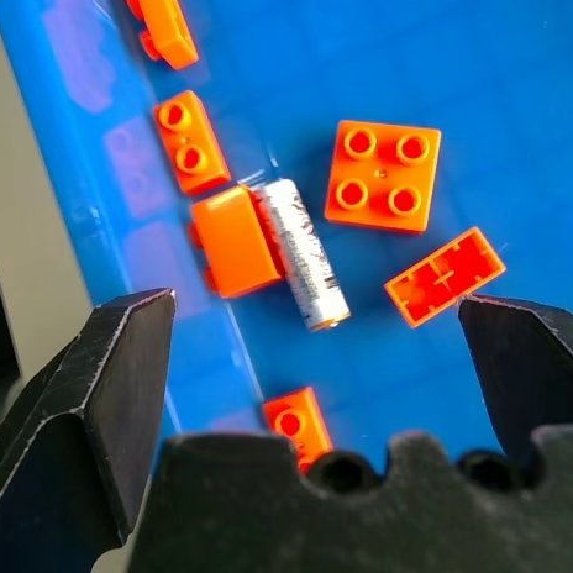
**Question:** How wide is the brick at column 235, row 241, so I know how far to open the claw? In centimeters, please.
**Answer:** That'd be about 2.0 cm.

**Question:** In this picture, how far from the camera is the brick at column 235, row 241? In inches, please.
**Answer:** Roughly 5.9 in from the viewpoint.

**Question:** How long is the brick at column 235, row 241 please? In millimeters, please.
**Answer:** I'd put the brick at column 235, row 241 at 32 mm.

